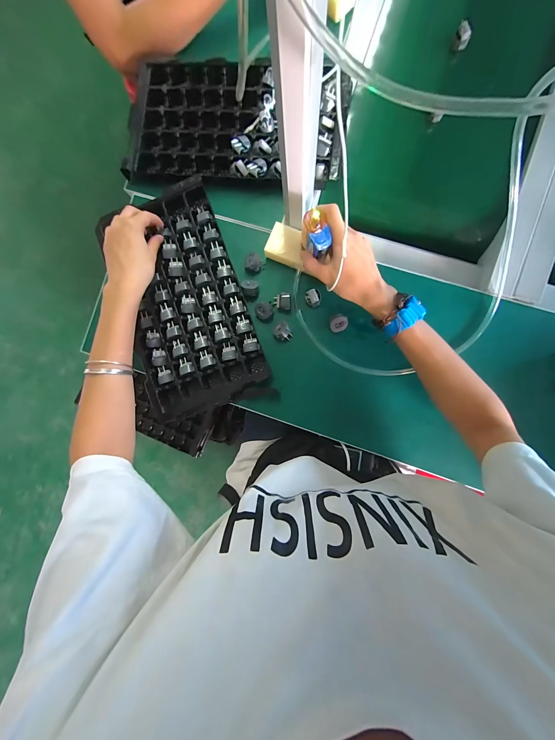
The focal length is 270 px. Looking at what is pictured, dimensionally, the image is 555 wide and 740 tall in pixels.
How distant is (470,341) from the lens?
0.420 meters

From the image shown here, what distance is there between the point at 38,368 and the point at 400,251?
5.594 ft

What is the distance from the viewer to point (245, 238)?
1.727 feet

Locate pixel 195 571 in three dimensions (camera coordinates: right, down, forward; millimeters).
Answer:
(-67, 164, 221)

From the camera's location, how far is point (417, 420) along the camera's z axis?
416mm

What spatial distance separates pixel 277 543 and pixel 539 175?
643 mm

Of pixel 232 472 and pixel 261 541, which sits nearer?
pixel 261 541

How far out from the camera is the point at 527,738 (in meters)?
0.128

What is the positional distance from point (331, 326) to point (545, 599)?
0.348 meters

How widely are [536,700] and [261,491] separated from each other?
0.237m

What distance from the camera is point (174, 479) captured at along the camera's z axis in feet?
4.148

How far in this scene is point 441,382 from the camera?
359 mm

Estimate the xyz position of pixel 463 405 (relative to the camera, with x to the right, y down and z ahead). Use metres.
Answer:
(0.240, 0.046, 0.349)

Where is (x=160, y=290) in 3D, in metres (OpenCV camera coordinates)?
(-0.194, -0.132, 0.450)

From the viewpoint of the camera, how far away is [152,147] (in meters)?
0.462

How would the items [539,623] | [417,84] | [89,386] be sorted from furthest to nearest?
1. [417,84]
2. [89,386]
3. [539,623]

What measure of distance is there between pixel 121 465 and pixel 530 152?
751 mm

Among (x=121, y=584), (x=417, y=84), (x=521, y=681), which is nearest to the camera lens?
(x=521, y=681)

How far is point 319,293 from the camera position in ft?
1.438

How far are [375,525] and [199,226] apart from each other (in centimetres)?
47.9

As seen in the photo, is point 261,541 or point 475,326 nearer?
point 261,541

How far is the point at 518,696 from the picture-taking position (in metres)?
0.141

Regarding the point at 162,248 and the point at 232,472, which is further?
the point at 232,472
